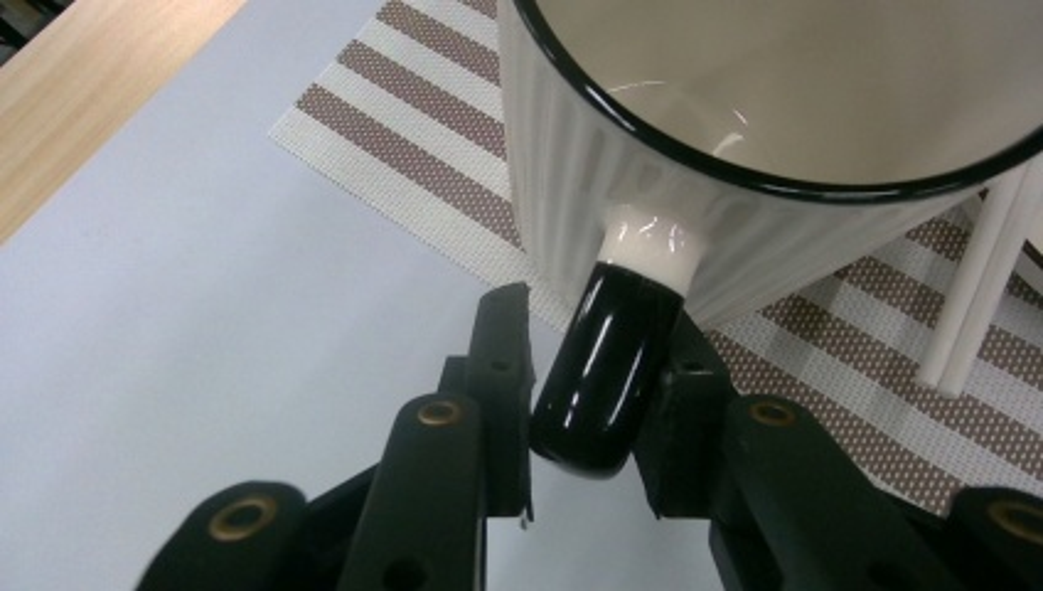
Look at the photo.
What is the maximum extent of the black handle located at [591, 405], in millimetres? Roughly 25 millimetres.
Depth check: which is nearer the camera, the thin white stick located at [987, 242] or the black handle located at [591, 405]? The black handle is nearer the lens.
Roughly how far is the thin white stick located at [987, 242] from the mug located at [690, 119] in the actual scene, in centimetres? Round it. I'd say 8 centimetres.
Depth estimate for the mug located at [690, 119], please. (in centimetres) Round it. It's about 17 centimetres away.
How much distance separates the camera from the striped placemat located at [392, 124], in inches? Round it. 7 inches from the camera.
